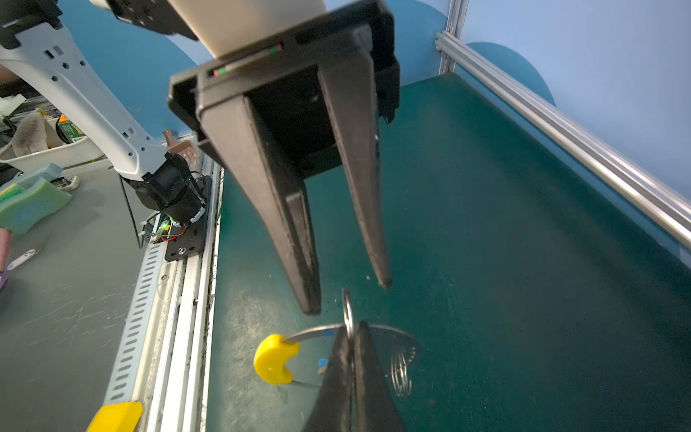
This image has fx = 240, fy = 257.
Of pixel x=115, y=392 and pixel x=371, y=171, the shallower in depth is pixel x=371, y=171.
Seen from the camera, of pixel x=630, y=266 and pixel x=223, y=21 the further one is pixel x=630, y=266.
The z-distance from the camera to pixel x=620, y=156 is 39.0 centimeters.
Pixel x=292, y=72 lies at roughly 9.0 centimeters from the camera.
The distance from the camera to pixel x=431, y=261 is 40.6 centimeters.
